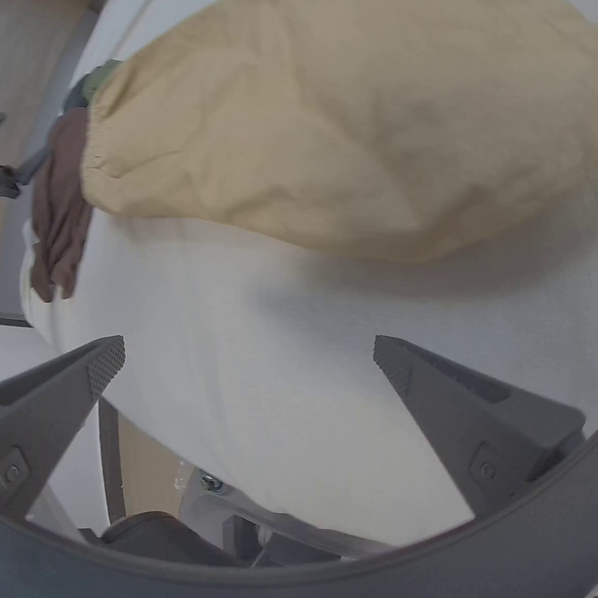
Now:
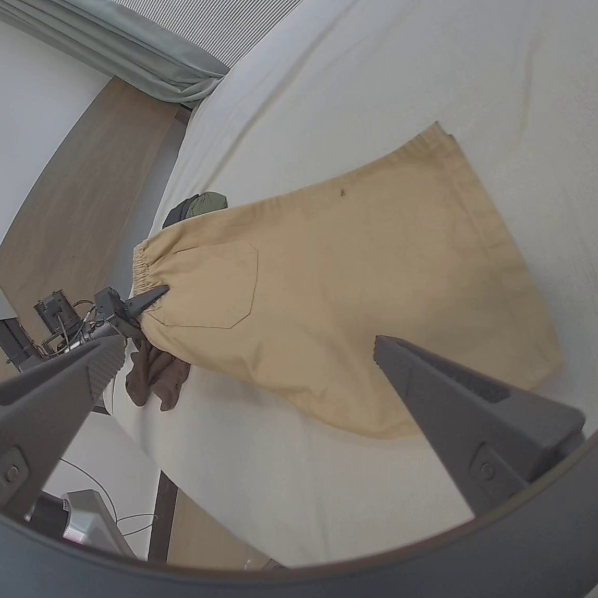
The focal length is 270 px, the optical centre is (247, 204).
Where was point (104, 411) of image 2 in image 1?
[20, 323]
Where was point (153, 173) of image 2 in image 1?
[61, 65]
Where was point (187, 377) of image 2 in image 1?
[83, 252]
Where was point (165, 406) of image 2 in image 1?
[65, 293]
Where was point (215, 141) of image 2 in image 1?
[124, 17]
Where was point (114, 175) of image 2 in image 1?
[18, 69]
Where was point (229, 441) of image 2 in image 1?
[118, 310]
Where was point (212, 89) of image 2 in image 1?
out of view
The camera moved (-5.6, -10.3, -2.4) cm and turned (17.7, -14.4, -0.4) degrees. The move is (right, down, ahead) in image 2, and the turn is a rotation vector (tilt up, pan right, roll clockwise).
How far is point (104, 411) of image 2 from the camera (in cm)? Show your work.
Match in image 1: (20, 323)
Lens distortion: too large to triangulate
Estimated depth ≈ 68.1 cm
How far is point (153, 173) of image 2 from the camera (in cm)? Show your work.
Match in image 1: (61, 65)
Lens distortion: too large to triangulate
Estimated depth ≈ 117.3 cm
